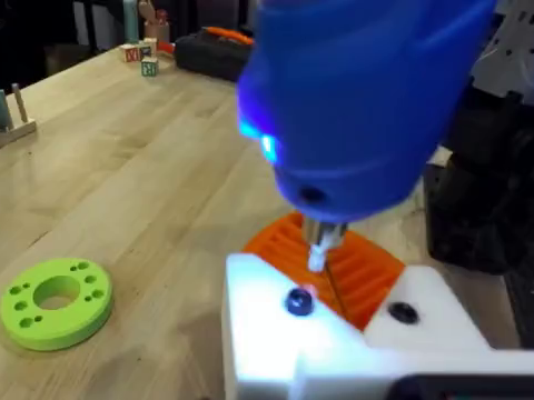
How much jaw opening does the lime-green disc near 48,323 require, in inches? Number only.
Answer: 3.5
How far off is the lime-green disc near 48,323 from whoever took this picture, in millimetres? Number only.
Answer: 314
